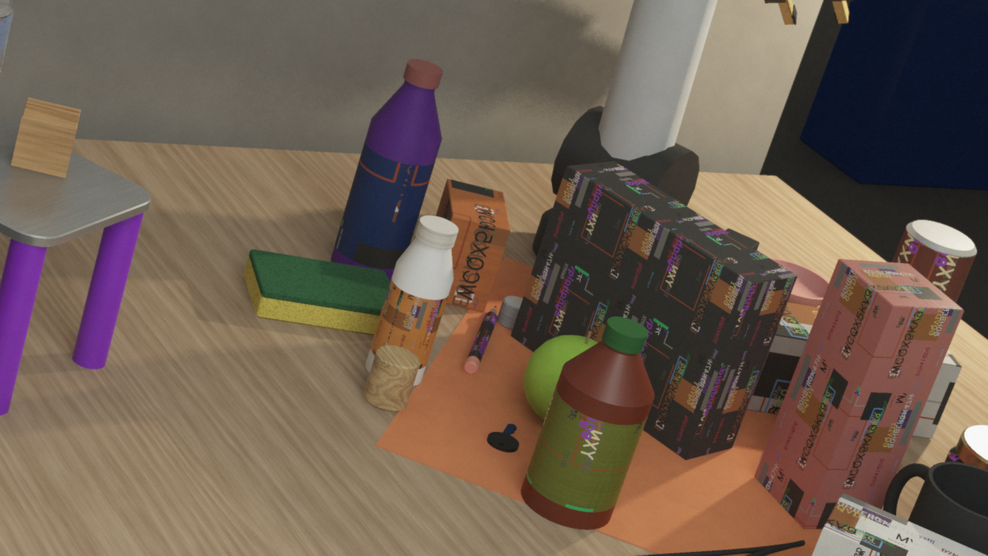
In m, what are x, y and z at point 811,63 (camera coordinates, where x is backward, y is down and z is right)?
(-5.561, -0.515, 0.764)

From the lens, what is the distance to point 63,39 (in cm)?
199.6

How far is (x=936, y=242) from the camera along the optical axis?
6.693 feet

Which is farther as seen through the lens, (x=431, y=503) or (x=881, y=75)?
(x=881, y=75)

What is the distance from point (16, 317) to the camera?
4.980 feet

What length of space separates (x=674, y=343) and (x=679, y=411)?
0.052m

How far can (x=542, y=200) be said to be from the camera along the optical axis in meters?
2.198

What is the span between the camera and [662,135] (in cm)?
199.6

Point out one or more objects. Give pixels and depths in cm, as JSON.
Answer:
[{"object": "mug", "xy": [947, 501], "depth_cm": 162.6}, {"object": "marker", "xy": [480, 342], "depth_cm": 184.5}]

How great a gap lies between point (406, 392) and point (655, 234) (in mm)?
234

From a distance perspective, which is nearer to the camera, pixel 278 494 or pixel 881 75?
pixel 278 494

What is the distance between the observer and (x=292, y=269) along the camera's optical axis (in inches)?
72.21

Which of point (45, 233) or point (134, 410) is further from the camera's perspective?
point (134, 410)

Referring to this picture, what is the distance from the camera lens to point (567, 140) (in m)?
2.025

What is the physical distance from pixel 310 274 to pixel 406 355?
0.507 ft

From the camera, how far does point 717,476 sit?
5.832 feet

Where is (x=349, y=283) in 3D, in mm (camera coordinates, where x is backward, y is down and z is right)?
(-1843, 4, -115)

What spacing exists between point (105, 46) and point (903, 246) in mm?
726
